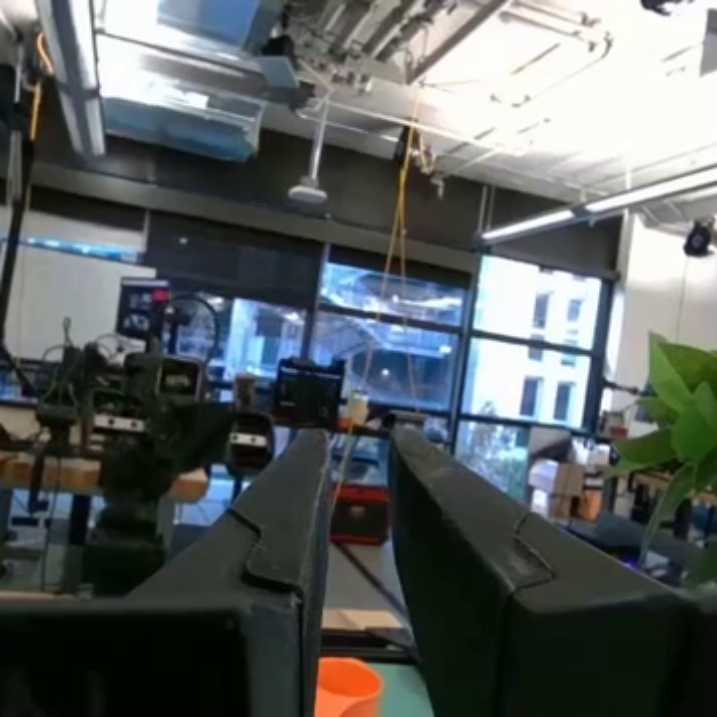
the orange cup seen at (347, 680) vert. offset from the gripper axis, wrist cam (cm): down 35
the orange cup seen at (347, 680) forward separation from fingertips along the gripper's axis (cm): 28
